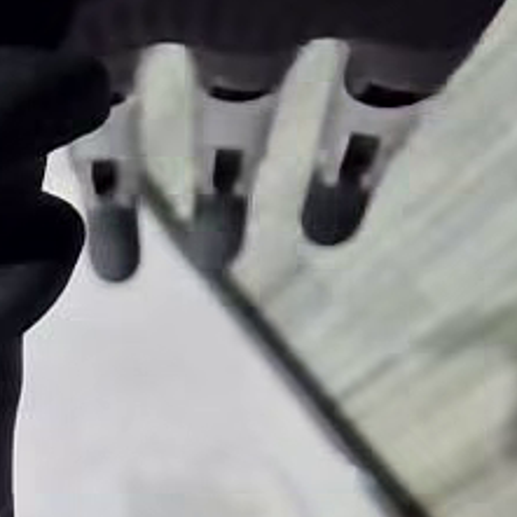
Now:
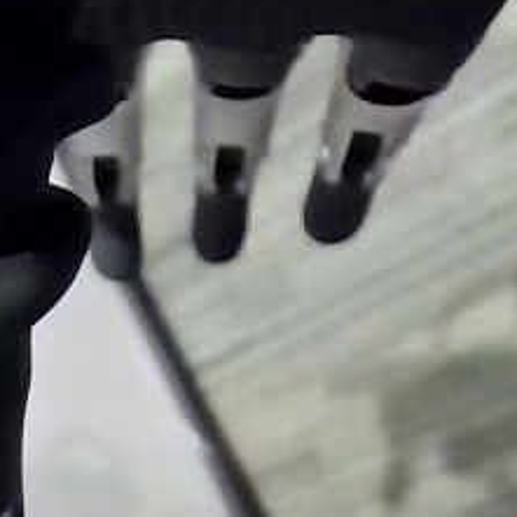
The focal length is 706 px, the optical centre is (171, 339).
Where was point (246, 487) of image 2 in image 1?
[416, 512]
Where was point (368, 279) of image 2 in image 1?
[508, 271]
